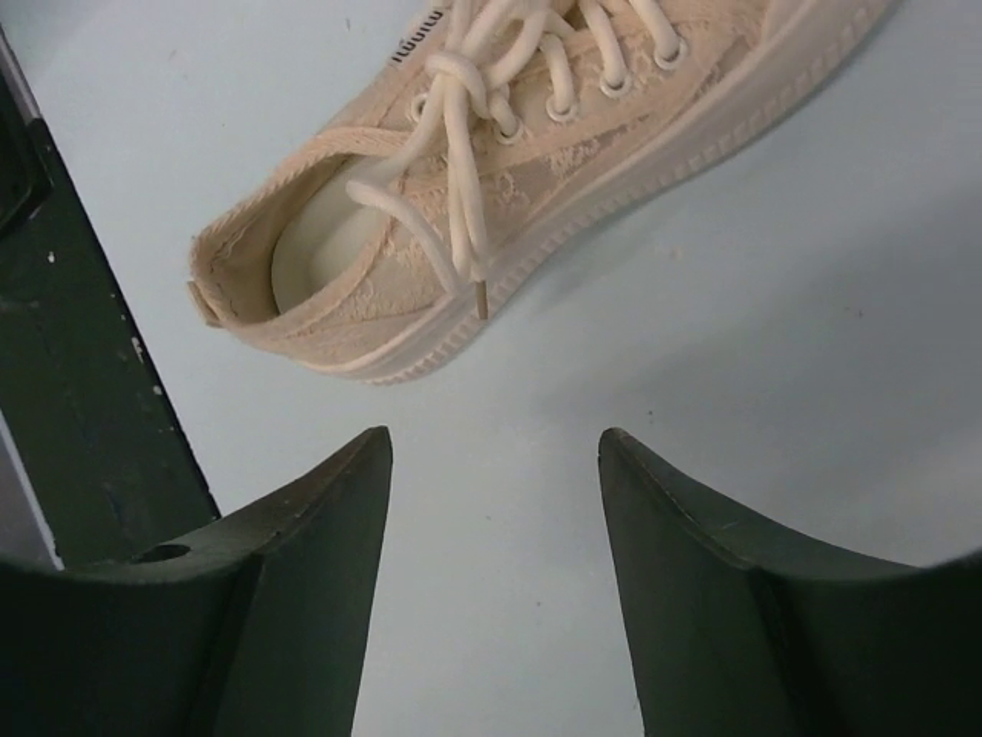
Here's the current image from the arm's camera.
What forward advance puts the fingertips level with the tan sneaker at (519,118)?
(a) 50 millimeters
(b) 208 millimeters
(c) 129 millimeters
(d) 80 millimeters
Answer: d
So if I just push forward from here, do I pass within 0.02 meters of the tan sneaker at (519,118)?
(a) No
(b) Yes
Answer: a
